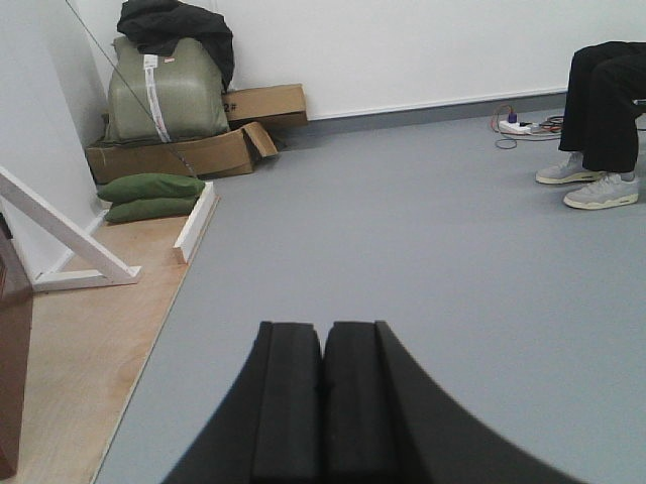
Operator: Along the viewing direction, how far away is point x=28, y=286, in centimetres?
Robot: I'd estimate 184.7 cm.
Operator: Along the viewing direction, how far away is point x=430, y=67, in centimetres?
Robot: I'd estimate 304.4 cm.
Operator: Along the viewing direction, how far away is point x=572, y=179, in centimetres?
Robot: I'd estimate 221.1 cm.
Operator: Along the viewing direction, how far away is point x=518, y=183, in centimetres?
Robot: I'd estimate 227.7 cm.
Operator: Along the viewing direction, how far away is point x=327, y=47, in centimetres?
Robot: I'd estimate 299.6 cm.
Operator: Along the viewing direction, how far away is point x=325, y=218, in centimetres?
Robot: I'd estimate 219.4 cm.
